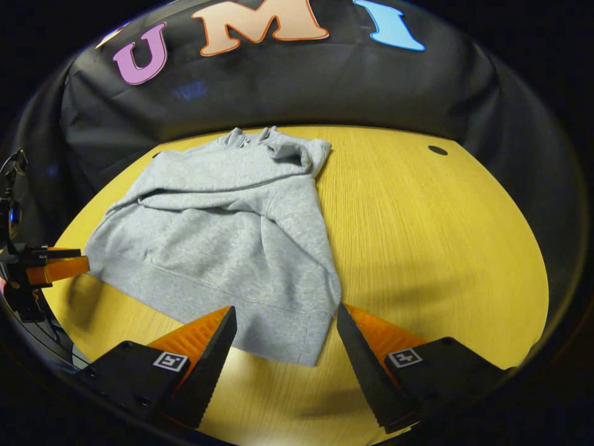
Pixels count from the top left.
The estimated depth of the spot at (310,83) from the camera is 17.2 inches.
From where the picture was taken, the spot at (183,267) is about 8.0 inches away.
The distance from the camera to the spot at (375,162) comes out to 13.7 inches.
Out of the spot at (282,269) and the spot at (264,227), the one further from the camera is the spot at (264,227).
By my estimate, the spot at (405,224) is 9.0 inches from the camera.
